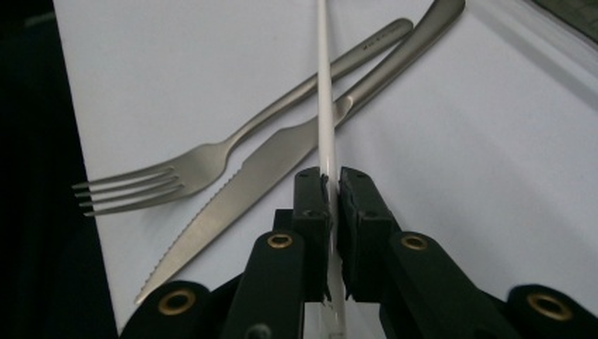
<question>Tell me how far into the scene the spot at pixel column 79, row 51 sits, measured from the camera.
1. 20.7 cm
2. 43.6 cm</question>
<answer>1</answer>
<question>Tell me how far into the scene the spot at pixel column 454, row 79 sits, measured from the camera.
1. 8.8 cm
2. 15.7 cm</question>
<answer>2</answer>
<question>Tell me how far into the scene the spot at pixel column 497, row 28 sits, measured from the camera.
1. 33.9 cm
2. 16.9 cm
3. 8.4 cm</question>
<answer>2</answer>
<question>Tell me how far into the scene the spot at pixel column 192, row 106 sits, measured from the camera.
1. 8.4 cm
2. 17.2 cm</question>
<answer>2</answer>
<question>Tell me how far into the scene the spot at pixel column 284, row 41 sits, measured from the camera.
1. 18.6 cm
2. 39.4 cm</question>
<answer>1</answer>
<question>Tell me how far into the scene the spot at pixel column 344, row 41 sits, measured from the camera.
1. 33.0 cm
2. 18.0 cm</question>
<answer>2</answer>
